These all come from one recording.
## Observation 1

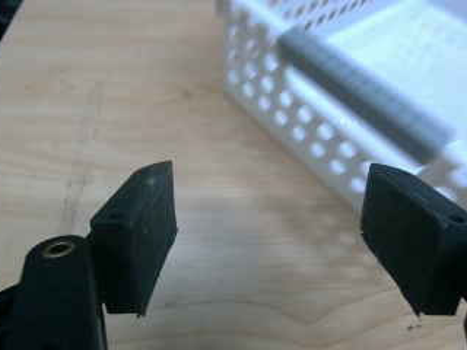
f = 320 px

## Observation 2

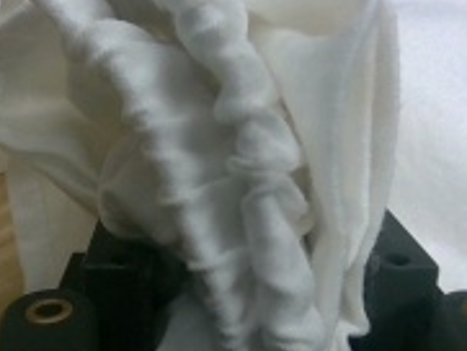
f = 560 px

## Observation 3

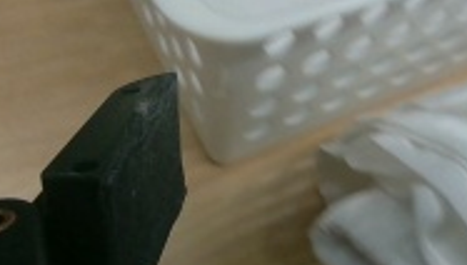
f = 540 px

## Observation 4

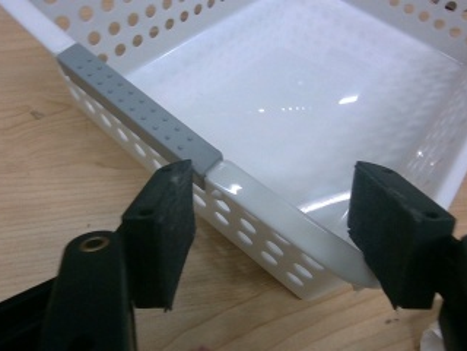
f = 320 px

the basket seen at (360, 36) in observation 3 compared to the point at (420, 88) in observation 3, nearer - the basket seen at (360, 36) in observation 3
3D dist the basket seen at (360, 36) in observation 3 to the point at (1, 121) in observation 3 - 12.9 centimetres
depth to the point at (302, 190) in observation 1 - 18.9 centimetres
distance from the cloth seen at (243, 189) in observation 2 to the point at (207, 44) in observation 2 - 1.9 centimetres
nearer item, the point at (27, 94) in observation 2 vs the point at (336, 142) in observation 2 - the point at (336, 142) in observation 2
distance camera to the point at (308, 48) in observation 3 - 14.6 centimetres
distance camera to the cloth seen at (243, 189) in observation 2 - 7.5 centimetres
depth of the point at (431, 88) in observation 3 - 21.5 centimetres
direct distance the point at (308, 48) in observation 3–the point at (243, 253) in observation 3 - 7.3 centimetres
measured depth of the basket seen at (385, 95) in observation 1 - 12.0 centimetres
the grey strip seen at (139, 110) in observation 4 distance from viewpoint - 12.3 centimetres
